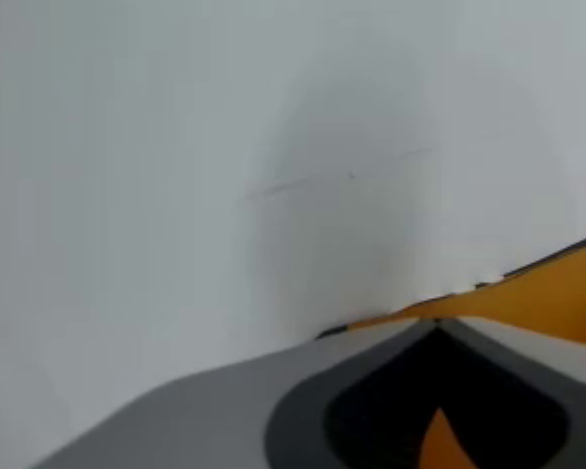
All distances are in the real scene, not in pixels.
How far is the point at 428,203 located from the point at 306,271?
0.824 ft

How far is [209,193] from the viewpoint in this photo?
525mm

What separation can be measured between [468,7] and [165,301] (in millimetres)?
771

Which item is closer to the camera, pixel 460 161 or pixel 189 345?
pixel 460 161

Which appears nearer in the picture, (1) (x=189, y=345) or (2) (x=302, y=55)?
(2) (x=302, y=55)

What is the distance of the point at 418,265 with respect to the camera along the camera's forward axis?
53.7 cm

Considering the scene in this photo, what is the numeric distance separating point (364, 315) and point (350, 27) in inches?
20.52

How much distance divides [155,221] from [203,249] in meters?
0.09

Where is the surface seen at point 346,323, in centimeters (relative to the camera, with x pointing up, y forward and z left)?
(-17.2, 58.1, -9.4)

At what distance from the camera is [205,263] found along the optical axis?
561mm

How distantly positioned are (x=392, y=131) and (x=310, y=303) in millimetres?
344

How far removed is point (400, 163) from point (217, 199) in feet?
1.03

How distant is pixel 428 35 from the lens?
40.7 cm

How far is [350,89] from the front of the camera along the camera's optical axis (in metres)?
0.45

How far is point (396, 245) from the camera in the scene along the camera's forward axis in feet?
1.74

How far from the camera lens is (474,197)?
0.49 metres

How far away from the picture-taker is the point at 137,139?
1.654 feet

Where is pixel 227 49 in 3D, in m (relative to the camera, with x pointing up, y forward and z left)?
(0.287, 0.452, 0.123)

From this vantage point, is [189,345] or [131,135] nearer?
[131,135]

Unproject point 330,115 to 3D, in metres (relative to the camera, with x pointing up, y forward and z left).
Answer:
(0.193, 0.471, -0.052)

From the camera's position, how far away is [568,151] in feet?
1.41
